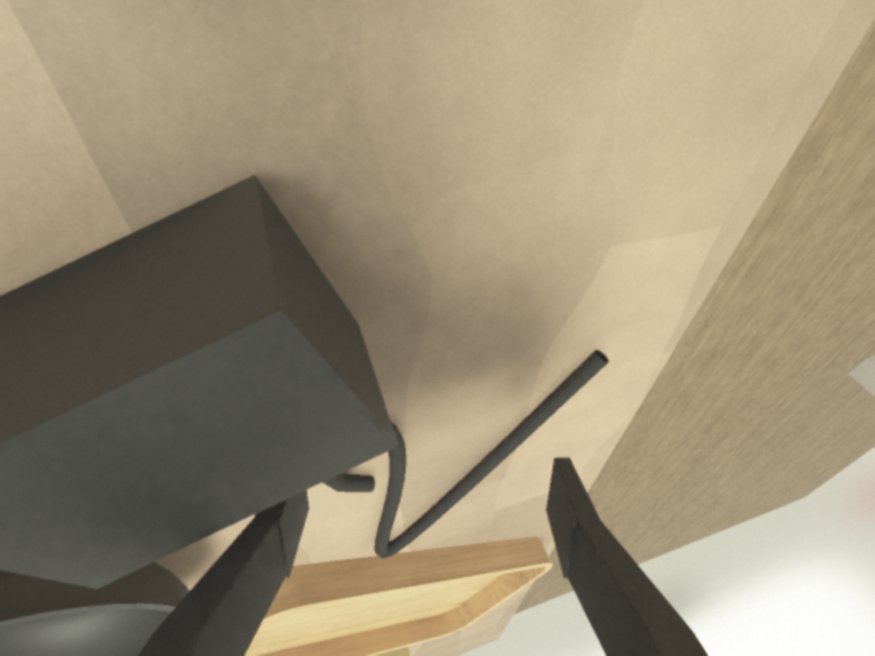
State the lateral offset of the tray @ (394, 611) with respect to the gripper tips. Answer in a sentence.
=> The sideways correction needed to align the end effector with the tray @ (394, 611) is 2.5 cm to the left.
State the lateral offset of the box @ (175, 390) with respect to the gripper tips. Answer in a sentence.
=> The sideways correction needed to align the end effector with the box @ (175, 390) is 3.4 cm to the left.
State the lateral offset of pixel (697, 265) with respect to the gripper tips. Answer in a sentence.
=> The sideways correction needed to align the end effector with pixel (697, 265) is 8.7 cm to the right.
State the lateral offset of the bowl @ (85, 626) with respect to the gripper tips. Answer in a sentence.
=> The sideways correction needed to align the end effector with the bowl @ (85, 626) is 12.4 cm to the left.
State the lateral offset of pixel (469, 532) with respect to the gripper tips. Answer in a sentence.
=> The sideways correction needed to align the end effector with pixel (469, 532) is 2.1 cm to the right.
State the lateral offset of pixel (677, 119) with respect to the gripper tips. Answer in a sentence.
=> The sideways correction needed to align the end effector with pixel (677, 119) is 5.7 cm to the right.
